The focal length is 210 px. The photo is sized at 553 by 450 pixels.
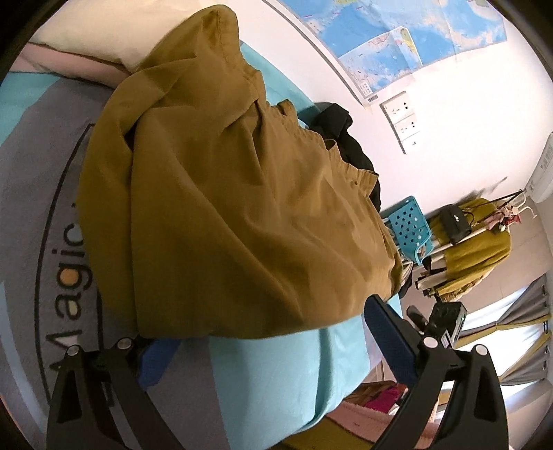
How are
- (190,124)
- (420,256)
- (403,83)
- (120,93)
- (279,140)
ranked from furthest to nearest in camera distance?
(420,256) → (403,83) → (279,140) → (190,124) → (120,93)

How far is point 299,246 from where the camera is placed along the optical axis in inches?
5.46

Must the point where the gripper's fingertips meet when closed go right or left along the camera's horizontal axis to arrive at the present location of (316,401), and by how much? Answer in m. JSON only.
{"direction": "right", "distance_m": 0.037}

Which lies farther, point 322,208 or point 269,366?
point 322,208

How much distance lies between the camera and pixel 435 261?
37.55 inches

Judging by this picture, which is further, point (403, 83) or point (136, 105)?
point (403, 83)

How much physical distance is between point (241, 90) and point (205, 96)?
0.047m

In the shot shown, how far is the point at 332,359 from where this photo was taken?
18.6cm

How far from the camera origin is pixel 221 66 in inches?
5.40

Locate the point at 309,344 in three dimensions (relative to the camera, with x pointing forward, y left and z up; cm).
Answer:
(17.7, -3.0, -9.9)

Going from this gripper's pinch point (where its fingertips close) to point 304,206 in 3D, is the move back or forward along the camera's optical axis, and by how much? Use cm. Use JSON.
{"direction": "forward", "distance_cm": 5.9}

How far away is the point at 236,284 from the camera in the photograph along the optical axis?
0.338ft

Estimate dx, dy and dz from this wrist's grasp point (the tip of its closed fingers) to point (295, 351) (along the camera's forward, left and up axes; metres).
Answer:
(0.029, -0.016, -0.061)

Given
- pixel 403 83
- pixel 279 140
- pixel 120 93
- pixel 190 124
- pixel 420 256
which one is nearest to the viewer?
pixel 120 93

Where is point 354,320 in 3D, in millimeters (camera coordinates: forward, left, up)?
(247, -100, -107)

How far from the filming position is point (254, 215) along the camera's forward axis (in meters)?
0.134

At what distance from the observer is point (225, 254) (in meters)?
0.100

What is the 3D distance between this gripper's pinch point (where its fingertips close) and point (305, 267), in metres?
0.024

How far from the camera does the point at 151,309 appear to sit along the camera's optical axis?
79mm

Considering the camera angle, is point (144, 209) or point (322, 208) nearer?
point (144, 209)

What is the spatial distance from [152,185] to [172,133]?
4.6cm

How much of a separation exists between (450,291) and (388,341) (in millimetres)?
1215

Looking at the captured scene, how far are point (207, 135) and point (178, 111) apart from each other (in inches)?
1.10

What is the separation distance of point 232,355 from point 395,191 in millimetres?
900

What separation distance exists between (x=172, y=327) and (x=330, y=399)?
16.9 centimetres

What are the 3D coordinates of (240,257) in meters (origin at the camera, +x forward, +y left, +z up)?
(0.104, 0.018, -0.010)

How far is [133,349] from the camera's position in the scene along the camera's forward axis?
62 mm
